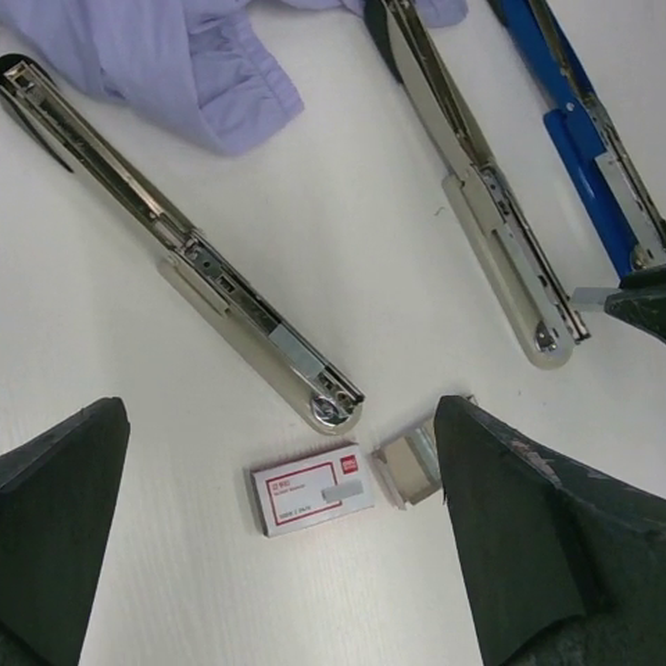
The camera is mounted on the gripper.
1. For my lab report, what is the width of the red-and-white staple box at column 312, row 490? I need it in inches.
about 1.5 in
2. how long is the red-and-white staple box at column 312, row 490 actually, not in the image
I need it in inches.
about 2.8 in
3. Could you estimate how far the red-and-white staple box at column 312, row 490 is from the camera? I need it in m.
about 0.351 m
